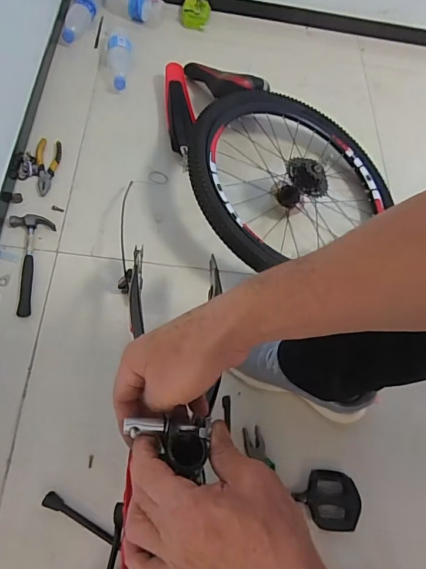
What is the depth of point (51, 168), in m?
0.93
